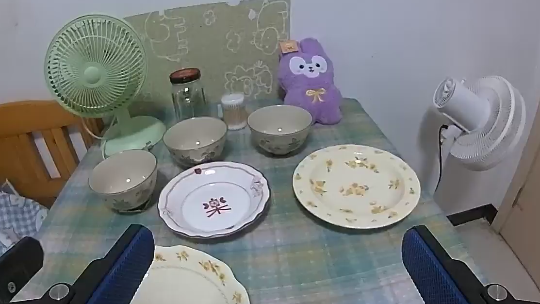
Q1. Report the longest visible dimension of the purple plush rabbit located at (x=304, y=75). Report lengths in mm.
A1. approximately 179mm

Q2. Range to the green desk fan located at (x=97, y=58) in mm?
A2. approximately 460mm

Q3. How wide should I open the fingers to get around the purple plush rabbit located at (x=304, y=75) in mm?
A3. approximately 116mm

